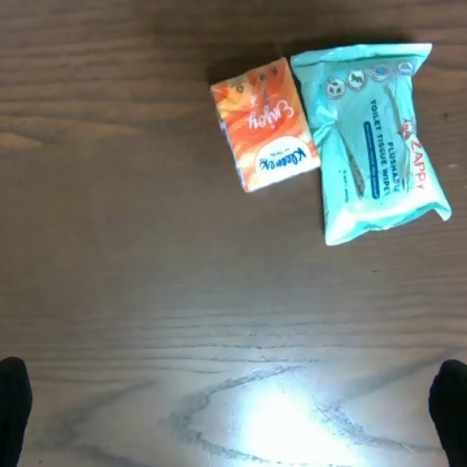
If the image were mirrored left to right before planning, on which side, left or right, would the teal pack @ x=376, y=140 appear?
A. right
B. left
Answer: B
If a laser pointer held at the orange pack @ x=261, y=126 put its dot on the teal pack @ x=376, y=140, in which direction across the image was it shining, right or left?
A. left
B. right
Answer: B
